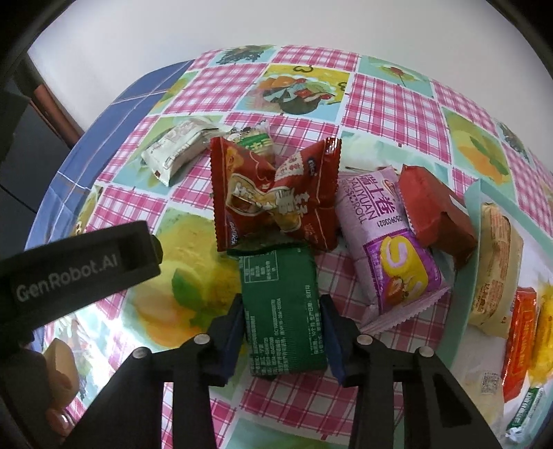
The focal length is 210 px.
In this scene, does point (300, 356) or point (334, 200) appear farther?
point (334, 200)

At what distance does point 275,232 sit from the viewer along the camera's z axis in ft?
0.422

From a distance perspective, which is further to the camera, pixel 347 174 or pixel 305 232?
pixel 347 174

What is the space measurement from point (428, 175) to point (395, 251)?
5.2 cm

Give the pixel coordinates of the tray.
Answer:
(474, 214)

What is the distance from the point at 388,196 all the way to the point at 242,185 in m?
0.084

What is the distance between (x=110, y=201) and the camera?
185mm

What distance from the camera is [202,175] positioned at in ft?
0.581

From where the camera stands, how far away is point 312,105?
0.631 feet

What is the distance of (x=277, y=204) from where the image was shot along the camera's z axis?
11.1 centimetres

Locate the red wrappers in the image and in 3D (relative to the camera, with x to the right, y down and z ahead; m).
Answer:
[276, 193], at (-0.002, -0.026, 0.109)

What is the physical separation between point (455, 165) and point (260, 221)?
205 mm

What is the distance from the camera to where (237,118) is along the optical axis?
200 millimetres

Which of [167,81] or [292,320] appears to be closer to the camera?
[292,320]

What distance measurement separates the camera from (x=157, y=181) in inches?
7.13

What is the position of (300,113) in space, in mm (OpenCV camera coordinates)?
(20, -134, 190)

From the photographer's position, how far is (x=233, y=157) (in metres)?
0.111

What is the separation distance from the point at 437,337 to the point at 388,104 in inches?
9.38

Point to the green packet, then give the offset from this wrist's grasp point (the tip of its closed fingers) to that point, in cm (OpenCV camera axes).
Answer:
[283,311], offset (0.1, -0.2, -2.5)

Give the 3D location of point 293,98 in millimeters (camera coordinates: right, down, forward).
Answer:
(15, -163, 199)
